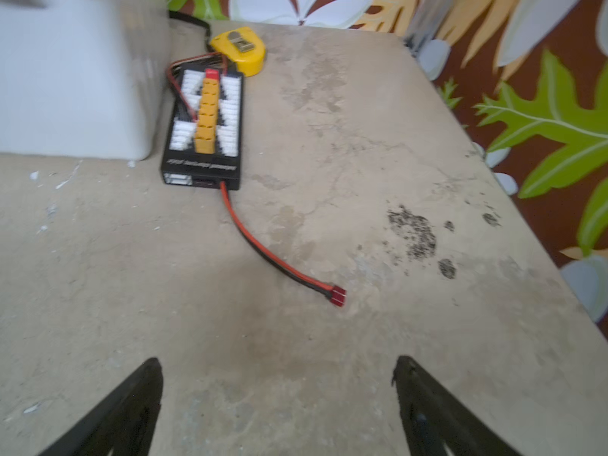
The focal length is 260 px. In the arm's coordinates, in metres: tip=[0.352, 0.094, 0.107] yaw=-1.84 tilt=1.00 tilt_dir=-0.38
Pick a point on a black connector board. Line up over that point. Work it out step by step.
Black connector board: pixel (203, 118)
Spot straight below the gripper: (251, 377)
Gap right in the picture ≈ -0.056 m
Gap up in the picture ≈ 0.195 m
Picture right, in the arm's axes = (cos(yaw), sin(yaw)) = (cos(-1.84), sin(-1.84)) = (-0.266, -0.964)
Picture up, in the arm's axes = (-sin(yaw), cos(yaw)) = (0.964, -0.266)
Move = gap right · picture right + gap up · picture up = -0.056 · (-0.266, -0.964) + 0.195 · (0.964, -0.266) = (0.203, 0.002) m
New position = tip + move = (0.352, 0.094) + (0.203, 0.002) = (0.555, 0.096) m
Length of the move = √(0.203² + 0.002²) = 0.203 m
Already lined up (within 0.02 m)? 0.203 ≥ 0.02, so no
